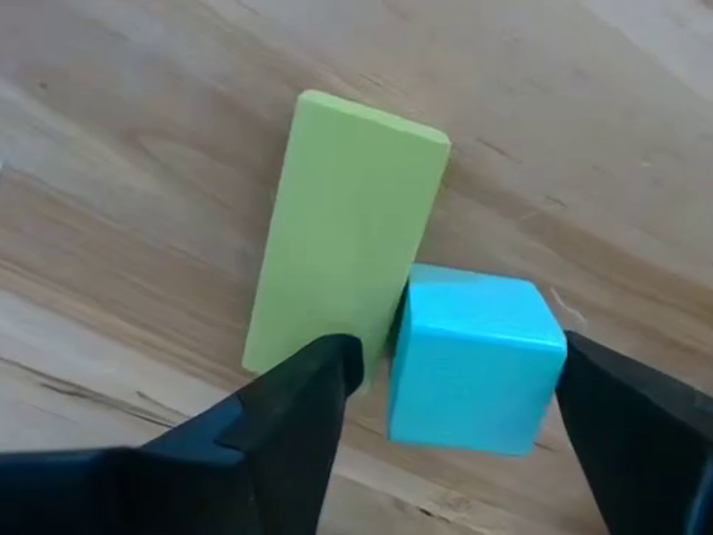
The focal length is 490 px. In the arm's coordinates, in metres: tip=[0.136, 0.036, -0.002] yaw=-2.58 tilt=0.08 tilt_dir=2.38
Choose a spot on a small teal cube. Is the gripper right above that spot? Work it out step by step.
Small teal cube: pixel (482, 341)
Going straight down, the gripper lands at: (459, 351)
Gap right in the image ≈ 0.002 m
Gap up in the image ≈ 0.011 m
Image right, in the arm's axes = (cos(yaw), sin(yaw)) = (cos(-2.58), sin(-2.58)) = (-0.846, -0.533)
Image up, in the arm's axes = (-sin(yaw), cos(yaw)) = (0.533, -0.846)
Move = gap right × image right + gap up × image up = 0.002 × (-0.846, -0.533) + 0.011 × (0.533, -0.846) = (0.004, -0.010) m
Goal = tip + move = (0.136, 0.036) + (0.004, -0.010) = (0.140, 0.026) m
Length of the move = √(0.004² + (-0.010)²) = 0.011 m
Lined up (within 0.02 m)? 0.011 < 0.02, so yes
